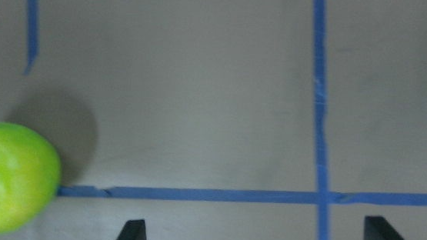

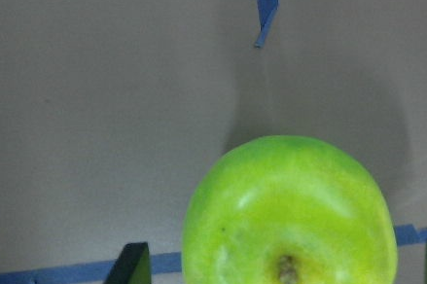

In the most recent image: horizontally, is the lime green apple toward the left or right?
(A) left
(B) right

B

